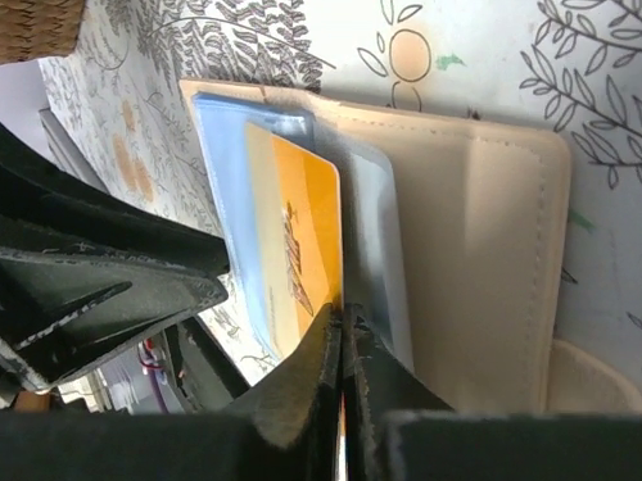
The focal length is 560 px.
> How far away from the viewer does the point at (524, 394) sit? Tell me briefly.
Depth: 114 mm.
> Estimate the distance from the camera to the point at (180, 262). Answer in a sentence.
The depth is 231 mm.
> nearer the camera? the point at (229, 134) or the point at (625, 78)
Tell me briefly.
The point at (625, 78), by the look of it.
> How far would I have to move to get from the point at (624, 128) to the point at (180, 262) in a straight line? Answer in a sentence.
That's roughly 184 mm.
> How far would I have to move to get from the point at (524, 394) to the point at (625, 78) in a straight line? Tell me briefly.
About 66 mm, straight-line.
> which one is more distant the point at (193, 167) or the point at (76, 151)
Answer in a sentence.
The point at (76, 151) is more distant.
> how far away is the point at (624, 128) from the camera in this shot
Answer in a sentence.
It's roughly 81 mm from the lens.
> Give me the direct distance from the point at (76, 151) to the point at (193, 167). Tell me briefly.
Close to 345 mm.
